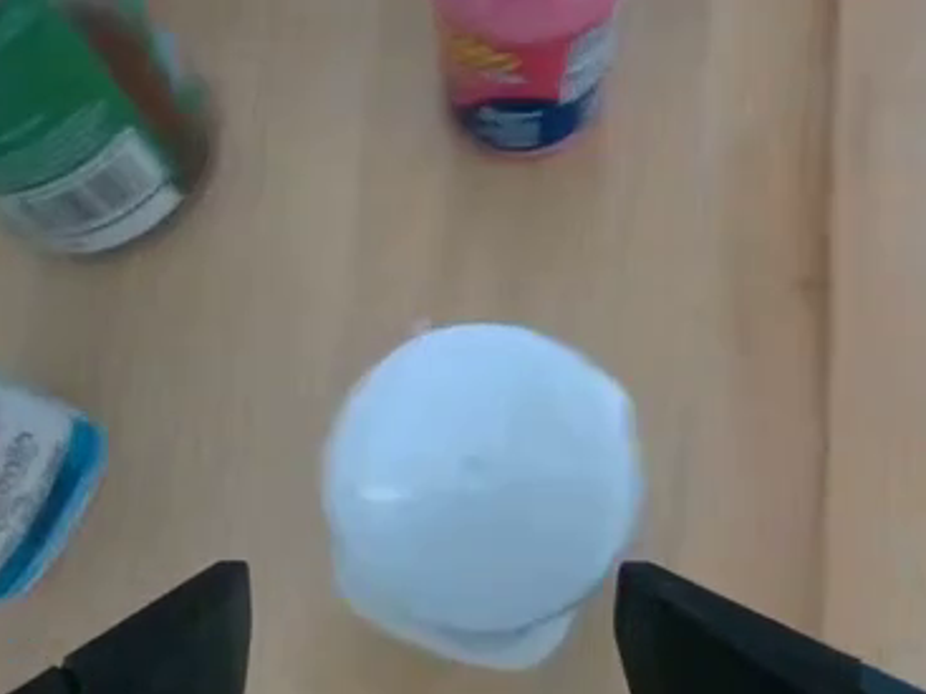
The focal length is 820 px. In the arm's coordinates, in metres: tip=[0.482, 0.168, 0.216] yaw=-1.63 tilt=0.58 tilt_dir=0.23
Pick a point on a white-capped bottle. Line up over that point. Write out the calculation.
White-capped bottle: pixel (483, 488)
Where the gripper would land: (444, 591)
Error right in the picture: about 0.006 m
Error up in the picture: about 0.011 m
Picture right, in the arm's axes = (cos(yaw), sin(yaw)) = (cos(-1.63), sin(-1.63)) = (-0.059, -0.998)
Picture up, in the arm's axes = (-sin(yaw), cos(yaw)) = (0.998, -0.059)
Move = error right * picture right + error up * picture up = 0.006 * (-0.059, -0.998) + 0.011 * (0.998, -0.059) = (0.011, -0.007) m
Target = tip + move = (0.482, 0.168) + (0.011, -0.007) = (0.493, 0.161) m
Length of the move = sqrt(0.011^2 + (-0.007)^2) = 0.013 m
Already lined up (within 0.02 m)? 0.013 < 0.02, so yes
